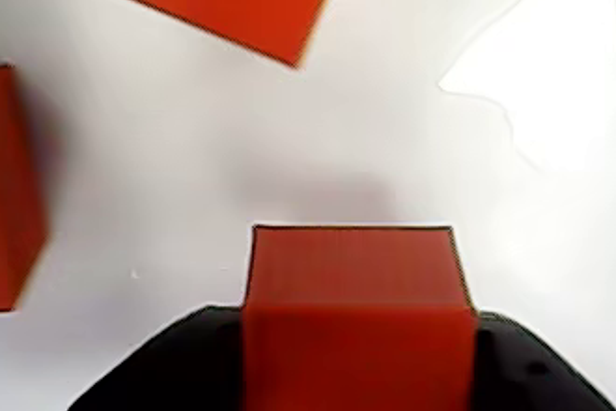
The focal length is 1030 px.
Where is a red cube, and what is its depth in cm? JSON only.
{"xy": [361, 324], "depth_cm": 9.2}
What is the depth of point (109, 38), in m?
0.110
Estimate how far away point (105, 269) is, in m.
0.116
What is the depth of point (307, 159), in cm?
11.5
